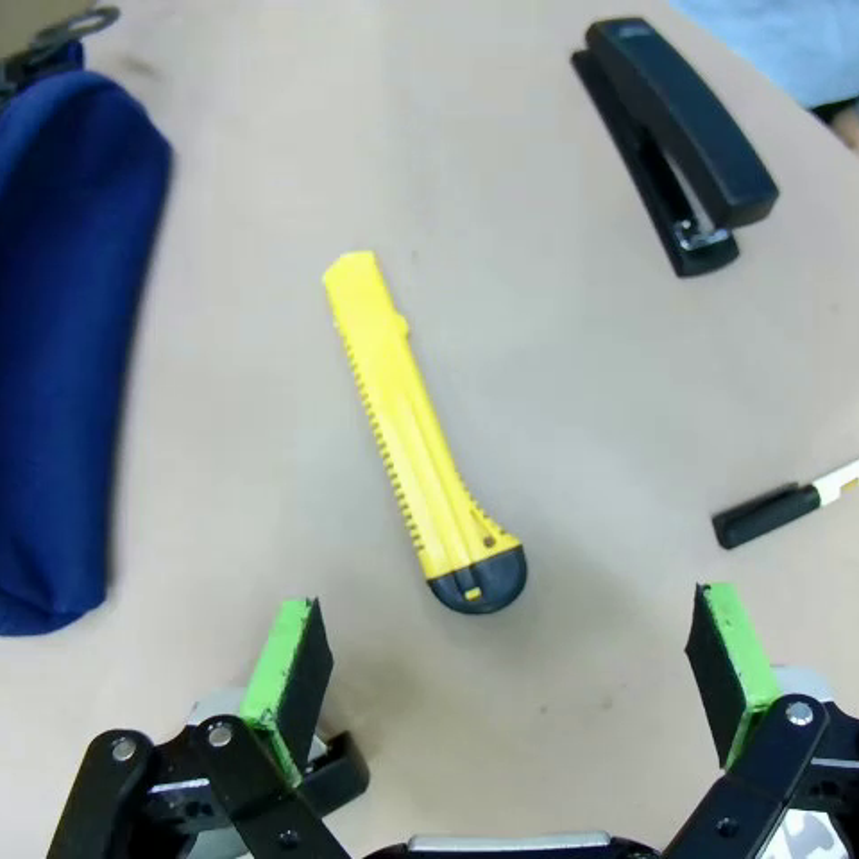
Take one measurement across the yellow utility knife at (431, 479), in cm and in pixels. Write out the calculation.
Real size ≈ 14.2 cm
Endpoints: (326, 272), (497, 609)
Apparent size = √((497 − 326)² + (609 − 272)²) = 378 px
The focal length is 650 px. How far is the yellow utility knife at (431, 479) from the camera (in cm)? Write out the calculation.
Distance from the camera = focal length × real size ÷ apparent size = 650 × 14.2 ÷ 378 = 24.4 cm
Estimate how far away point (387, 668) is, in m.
0.234
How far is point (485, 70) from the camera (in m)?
0.264
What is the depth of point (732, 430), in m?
0.259
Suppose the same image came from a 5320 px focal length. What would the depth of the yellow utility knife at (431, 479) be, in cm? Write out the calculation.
Distance from the camera = focal length × real size ÷ apparent size = 5320 × 14.2 ÷ 378 = 199.9 cm
